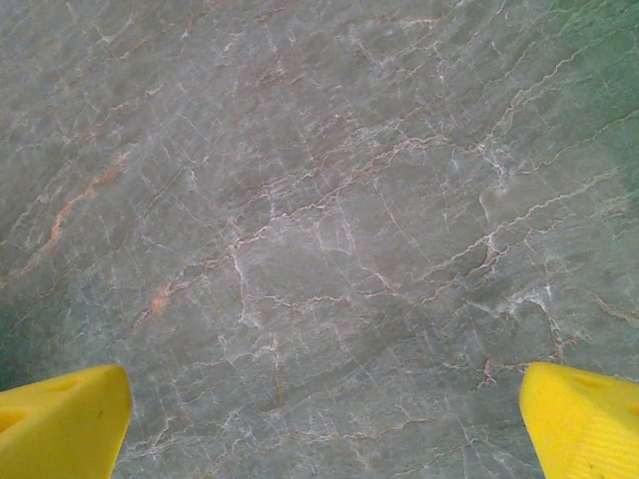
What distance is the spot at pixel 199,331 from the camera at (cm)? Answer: It's about 23.3 centimeters away.
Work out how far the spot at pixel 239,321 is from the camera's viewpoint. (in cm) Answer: Maybe 22.4 centimeters.
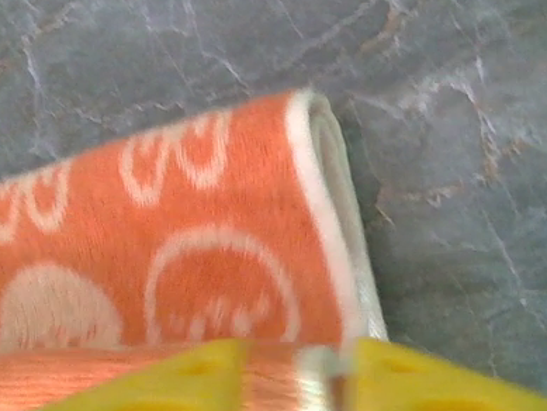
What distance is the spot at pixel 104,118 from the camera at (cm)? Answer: It's about 19.0 centimeters away.
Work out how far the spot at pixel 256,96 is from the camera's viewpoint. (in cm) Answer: Maybe 16.6 centimeters.
